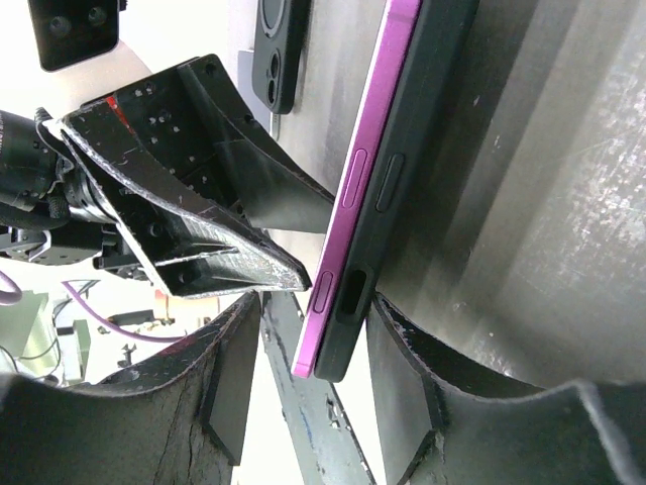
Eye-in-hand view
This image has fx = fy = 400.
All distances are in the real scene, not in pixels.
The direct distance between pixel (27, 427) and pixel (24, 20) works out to 19 cm.
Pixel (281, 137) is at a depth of 33 cm.
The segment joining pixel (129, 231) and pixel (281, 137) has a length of 18 cm.
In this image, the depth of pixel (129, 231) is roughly 19 cm.
